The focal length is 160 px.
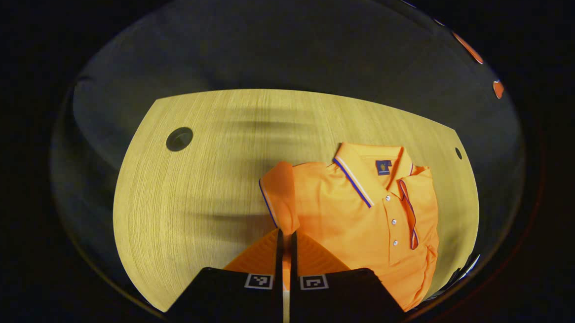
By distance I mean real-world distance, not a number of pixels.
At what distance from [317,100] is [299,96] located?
0.043 m

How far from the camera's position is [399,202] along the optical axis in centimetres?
22.8

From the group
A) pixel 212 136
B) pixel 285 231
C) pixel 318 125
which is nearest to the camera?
pixel 285 231

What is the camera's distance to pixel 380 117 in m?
0.352

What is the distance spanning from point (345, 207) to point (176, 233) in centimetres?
26.7

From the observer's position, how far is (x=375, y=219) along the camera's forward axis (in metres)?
0.210

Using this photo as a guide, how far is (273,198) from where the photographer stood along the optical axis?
159mm

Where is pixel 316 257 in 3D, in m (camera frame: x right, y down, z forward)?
(0.021, 0.077, 0.092)

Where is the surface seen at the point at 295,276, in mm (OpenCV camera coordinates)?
(5, 76, 68)

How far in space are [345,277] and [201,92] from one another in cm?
46.9

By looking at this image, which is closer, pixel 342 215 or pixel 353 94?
pixel 342 215

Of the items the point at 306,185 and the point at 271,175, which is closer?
the point at 271,175

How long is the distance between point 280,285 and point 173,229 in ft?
0.705

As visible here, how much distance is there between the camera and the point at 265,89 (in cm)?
35.2

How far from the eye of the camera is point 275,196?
0.527ft

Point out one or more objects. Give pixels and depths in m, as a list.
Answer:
- wooden table [193, 192]: 0.215 m
- orange polo shirt [365, 216]: 0.211 m

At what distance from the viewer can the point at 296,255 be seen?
9.5cm

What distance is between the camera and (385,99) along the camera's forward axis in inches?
13.32
